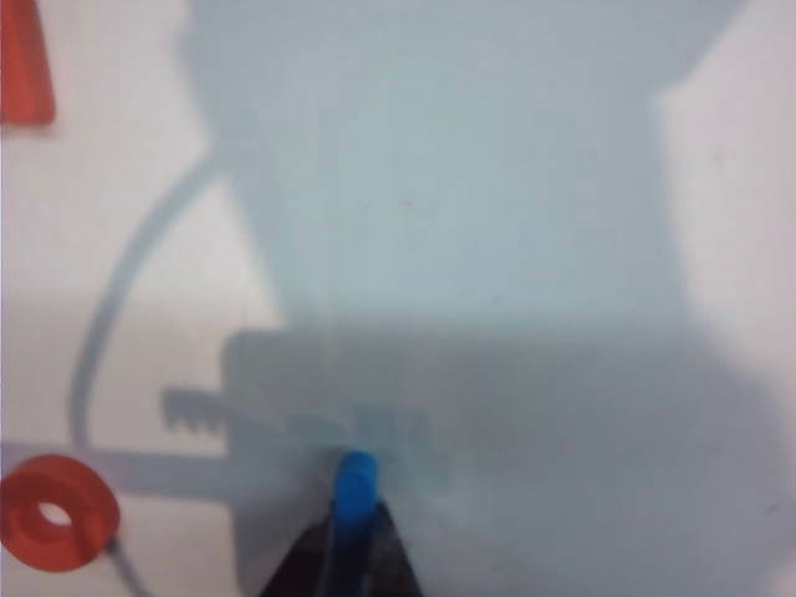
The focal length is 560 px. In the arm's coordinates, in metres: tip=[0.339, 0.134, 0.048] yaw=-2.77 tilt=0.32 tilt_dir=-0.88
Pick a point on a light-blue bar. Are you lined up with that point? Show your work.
Light-blue bar: pixel (353, 488)
Spot straight below the gripper: (366, 473)
Error right in the image ≈ 0.000 m
Error up in the image ≈ 0.004 m
Image right, in the arm's axes = (cos(yaw), sin(yaw)) = (cos(-2.77), sin(-2.77)) = (-0.932, -0.363)
Image up, in the arm's axes = (-sin(yaw), cos(yaw)) = (0.363, -0.932)
Move = error right * image right + error up * image up = 0.000 * (-0.932, -0.363) + 0.004 * (0.363, -0.932) = (0.001, -0.004) m
Target = tip + move = (0.339, 0.134) + (0.001, -0.004) = (0.340, 0.130) m
Length of the move = sqrt(0.001^2 + (-0.004)^2) = 0.004 m
Lined up (within 0.02 m)? 0.004 < 0.02, so yes
